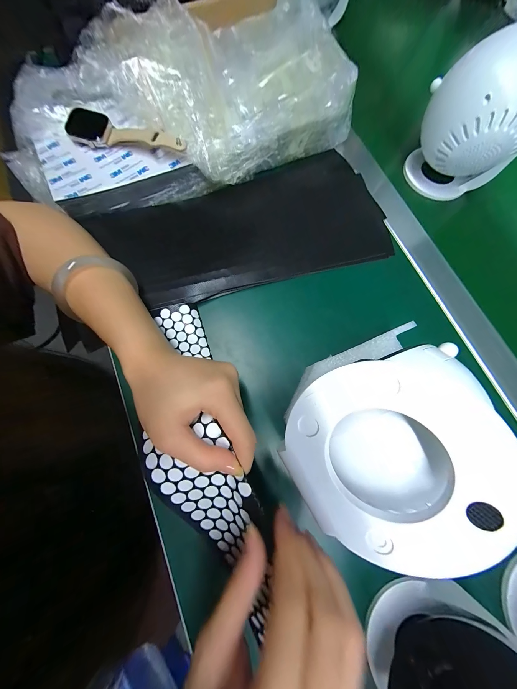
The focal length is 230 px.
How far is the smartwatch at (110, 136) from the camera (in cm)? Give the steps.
Edges: (67, 118), (184, 151)
True size ~ 12.9 cm
Apparent size = sqrt((184 - 67)**2 + (151 - 118)**2) = 122 px
Depth = focal length * true size / apparent size = 230 * 12.9 / 122 = 24.3 cm
